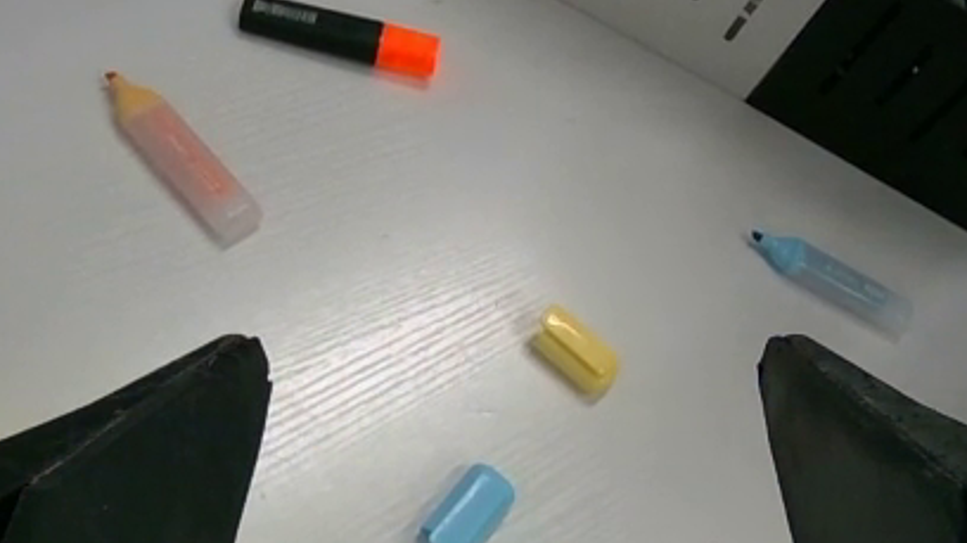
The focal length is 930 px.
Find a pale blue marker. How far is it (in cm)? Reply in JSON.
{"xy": [830, 278], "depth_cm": 52.0}
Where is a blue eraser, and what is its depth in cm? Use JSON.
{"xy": [465, 513], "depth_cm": 38.3}
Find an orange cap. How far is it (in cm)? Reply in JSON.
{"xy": [408, 53], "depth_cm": 49.6}
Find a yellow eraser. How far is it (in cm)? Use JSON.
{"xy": [577, 349], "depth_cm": 43.7}
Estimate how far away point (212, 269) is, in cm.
41.2
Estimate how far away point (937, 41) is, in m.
0.51
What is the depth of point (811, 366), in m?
0.12
